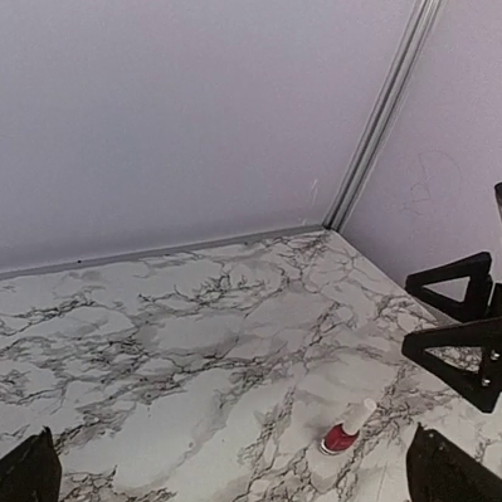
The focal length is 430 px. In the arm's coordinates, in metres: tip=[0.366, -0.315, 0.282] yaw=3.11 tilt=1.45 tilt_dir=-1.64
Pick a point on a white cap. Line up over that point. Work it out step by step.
White cap: at (354, 422)
Where the gripper would land: below the image
Offset right in the image ≈ 0.192 m
Offset up in the image ≈ 0.182 m
Image right, in the arm's axes = (cos(yaw), sin(yaw)) = (cos(3.11), sin(3.11)) = (-1.000, 0.032)
Image up, in the arm's axes = (-sin(yaw), cos(yaw)) = (-0.032, -1.000)
Move = offset right * image right + offset up * image up = 0.192 * (-1.000, 0.032) + 0.182 * (-0.032, -1.000) = (-0.198, -0.176) m
Goal = tip + move = (0.366, -0.315) + (-0.198, -0.176) = (0.168, -0.491) m
Length of the move = sqrt((-0.198)^2 + (-0.176)^2) = 0.265 m
Lined up before moving (within 0.02 m)? 0.265 >= 0.02, so no
